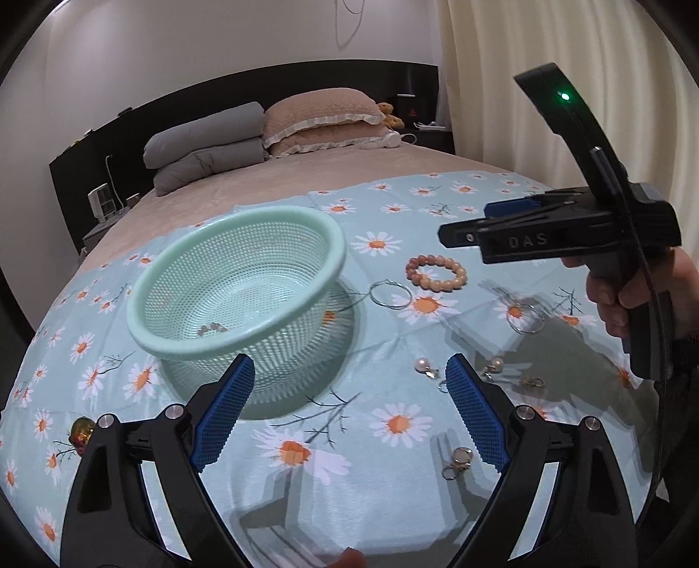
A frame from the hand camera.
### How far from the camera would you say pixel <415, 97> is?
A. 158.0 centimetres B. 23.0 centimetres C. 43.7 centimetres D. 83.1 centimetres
A.

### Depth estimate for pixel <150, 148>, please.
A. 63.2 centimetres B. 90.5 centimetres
B.

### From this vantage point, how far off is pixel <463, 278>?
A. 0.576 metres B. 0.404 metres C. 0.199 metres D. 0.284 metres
D.

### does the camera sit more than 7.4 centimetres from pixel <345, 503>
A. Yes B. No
A.

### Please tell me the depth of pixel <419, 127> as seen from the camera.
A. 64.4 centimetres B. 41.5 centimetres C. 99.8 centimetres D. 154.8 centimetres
D.

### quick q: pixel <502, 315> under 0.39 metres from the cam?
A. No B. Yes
B.

